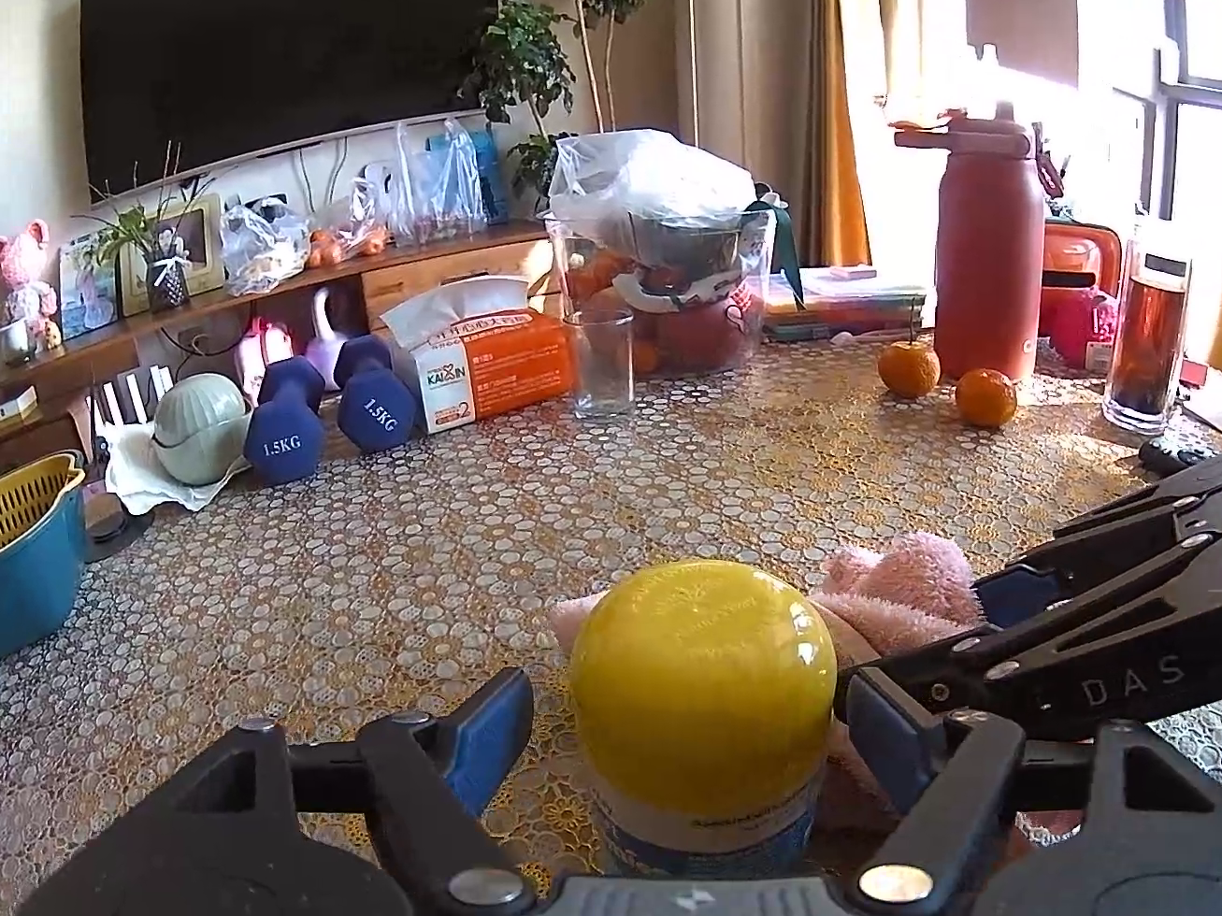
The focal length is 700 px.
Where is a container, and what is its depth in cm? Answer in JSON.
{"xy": [700, 685], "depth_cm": 12.6}
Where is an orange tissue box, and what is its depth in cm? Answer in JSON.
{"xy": [485, 367], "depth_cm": 51.9}
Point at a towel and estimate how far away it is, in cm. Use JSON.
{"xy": [897, 582], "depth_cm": 21.0}
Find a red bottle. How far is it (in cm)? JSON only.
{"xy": [987, 264], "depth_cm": 53.6}
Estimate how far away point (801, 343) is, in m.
0.688
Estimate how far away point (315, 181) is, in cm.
155.1
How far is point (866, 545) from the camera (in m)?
0.372
